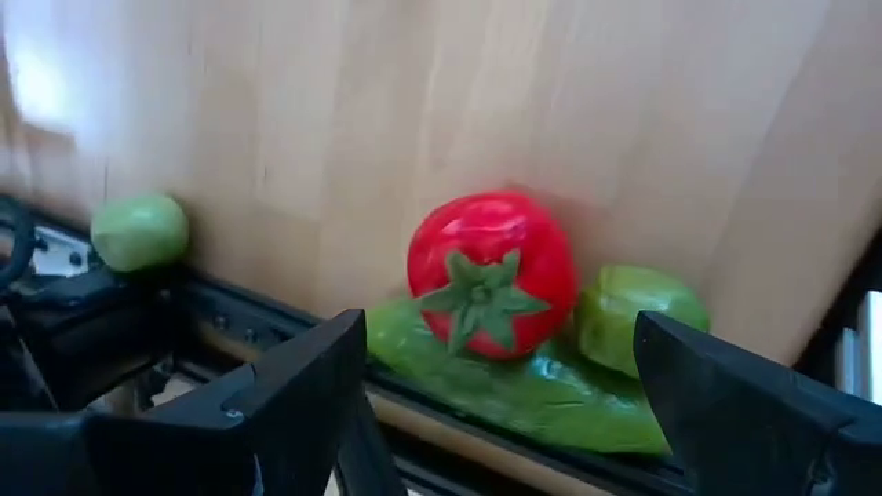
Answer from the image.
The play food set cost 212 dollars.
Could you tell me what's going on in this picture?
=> A dark gripper is reaching toward a red tomato with a green star-shaped top, which sits among several green items on a light wooden surface.
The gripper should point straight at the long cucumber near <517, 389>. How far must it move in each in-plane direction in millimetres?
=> Correction is 21 millimeters right and 68 millimeters down.
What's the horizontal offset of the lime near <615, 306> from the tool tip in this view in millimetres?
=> From here, 57 millimeters right.
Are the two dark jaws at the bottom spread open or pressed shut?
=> The jaws are spread open.
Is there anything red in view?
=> Yes, there is.
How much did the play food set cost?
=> The play food set cost 212 dollars.
